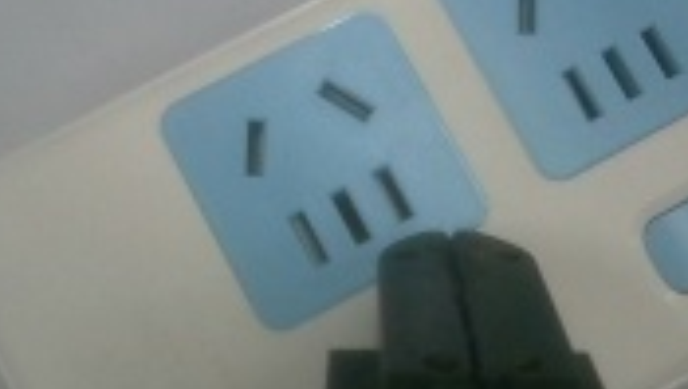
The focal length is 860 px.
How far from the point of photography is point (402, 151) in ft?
0.380

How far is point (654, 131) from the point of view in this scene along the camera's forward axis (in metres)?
0.116

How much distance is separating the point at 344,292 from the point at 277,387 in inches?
0.59

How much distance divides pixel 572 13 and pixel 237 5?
0.197ft

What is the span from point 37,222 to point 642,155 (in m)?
0.082

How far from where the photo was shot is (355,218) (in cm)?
11.4

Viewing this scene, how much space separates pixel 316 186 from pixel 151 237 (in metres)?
0.023

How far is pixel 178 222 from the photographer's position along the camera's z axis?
0.376ft

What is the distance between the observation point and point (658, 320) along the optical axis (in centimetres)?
11.2

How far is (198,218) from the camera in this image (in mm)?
115

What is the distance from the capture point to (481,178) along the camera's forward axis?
11.5 centimetres

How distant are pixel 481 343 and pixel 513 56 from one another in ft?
0.172

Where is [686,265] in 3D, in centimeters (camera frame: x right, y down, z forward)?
(4.6, 1.0, 11.3)

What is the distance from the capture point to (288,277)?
0.371 ft

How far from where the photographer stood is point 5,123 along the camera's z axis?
148mm

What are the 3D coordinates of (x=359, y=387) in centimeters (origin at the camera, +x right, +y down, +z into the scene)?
(0.2, 1.9, 8.4)

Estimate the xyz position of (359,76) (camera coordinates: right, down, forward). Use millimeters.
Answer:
(2, -16, 118)
